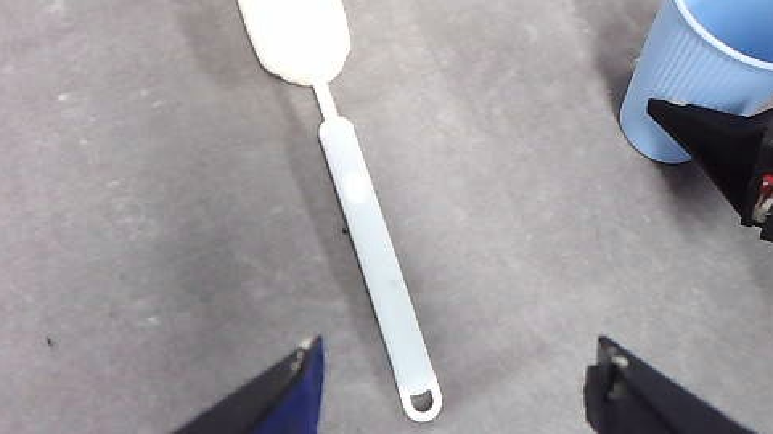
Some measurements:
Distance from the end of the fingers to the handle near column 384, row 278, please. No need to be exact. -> roughly 24 centimeters
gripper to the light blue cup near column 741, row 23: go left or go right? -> right
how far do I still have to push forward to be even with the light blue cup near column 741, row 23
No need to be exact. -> roughly 31 centimeters
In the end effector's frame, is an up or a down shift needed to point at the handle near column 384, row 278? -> down
